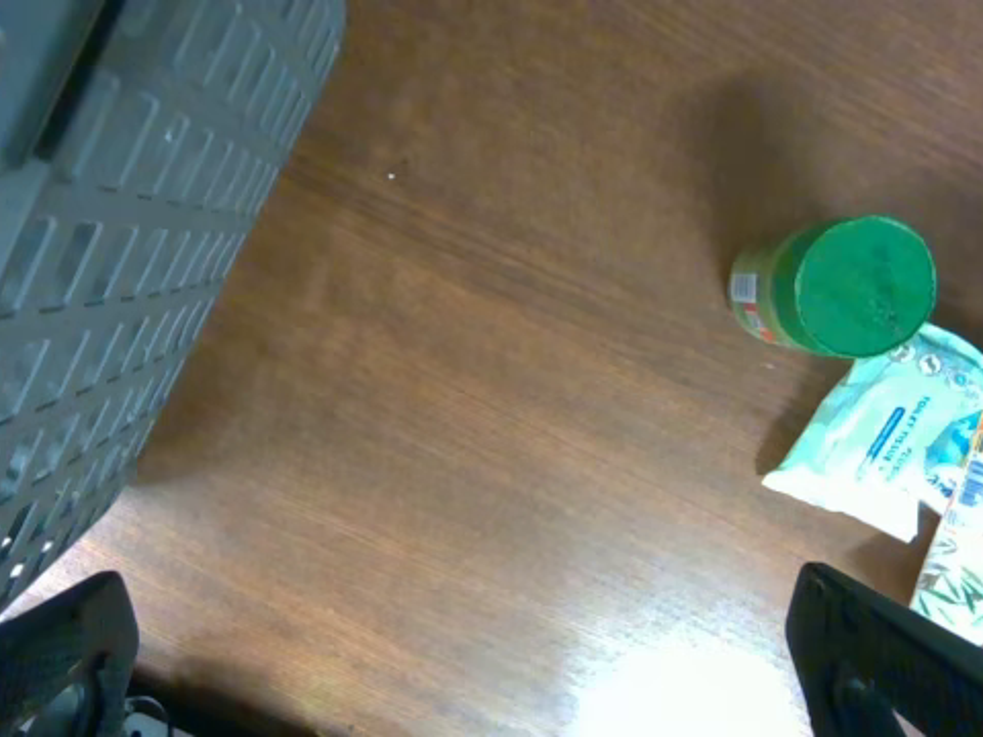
left or right from the jaws to the teal packet at pixel <908, 389> = right
lens-to-teal packet at pixel <908, 389> distance (inches) = 13.7
lateral and vertical TCP move to the grey slotted basket at pixel <58, 287> (inches; positive means right and up) = -4.3, +0.6
